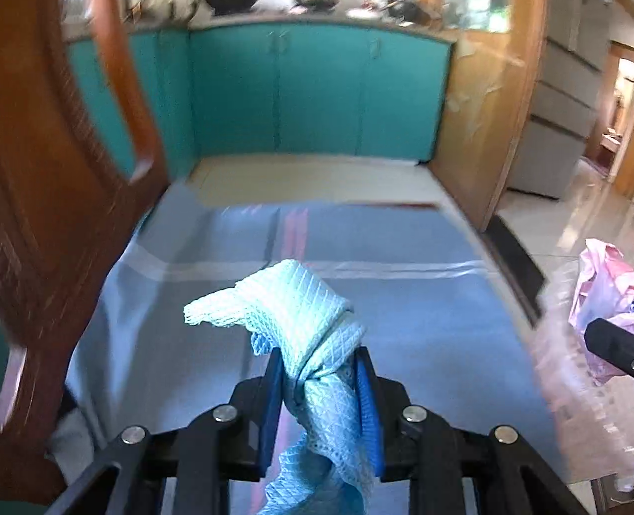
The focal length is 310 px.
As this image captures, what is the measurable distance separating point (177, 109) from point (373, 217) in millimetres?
1167

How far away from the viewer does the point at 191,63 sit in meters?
1.164

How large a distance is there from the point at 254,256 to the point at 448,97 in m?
1.518

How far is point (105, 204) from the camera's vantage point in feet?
0.764

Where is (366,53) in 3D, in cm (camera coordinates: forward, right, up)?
(121.3, 23.1, 98.3)

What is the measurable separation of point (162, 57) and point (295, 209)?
1033mm

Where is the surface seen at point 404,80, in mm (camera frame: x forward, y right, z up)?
(1306, 433, 896)

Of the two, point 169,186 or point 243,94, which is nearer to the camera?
point 169,186

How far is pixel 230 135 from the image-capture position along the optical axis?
145.0 centimetres

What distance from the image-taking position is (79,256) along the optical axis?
19.2 centimetres

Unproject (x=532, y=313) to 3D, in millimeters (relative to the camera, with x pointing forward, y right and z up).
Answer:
(828, 727, -173)

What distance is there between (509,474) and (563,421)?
23.0 centimetres

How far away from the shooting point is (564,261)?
110.7 cm

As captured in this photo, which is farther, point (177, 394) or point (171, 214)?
point (171, 214)

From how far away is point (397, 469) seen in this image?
5.9 centimetres

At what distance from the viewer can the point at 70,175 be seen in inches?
7.33

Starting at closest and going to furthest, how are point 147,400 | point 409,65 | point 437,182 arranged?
point 147,400
point 409,65
point 437,182

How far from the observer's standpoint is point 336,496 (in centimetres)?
8.2

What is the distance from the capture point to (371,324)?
0.261 m

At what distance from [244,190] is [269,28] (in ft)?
2.619

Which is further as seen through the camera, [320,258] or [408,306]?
[320,258]

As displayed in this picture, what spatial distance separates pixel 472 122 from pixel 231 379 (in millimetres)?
1408

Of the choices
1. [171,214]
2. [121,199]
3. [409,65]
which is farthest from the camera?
[409,65]
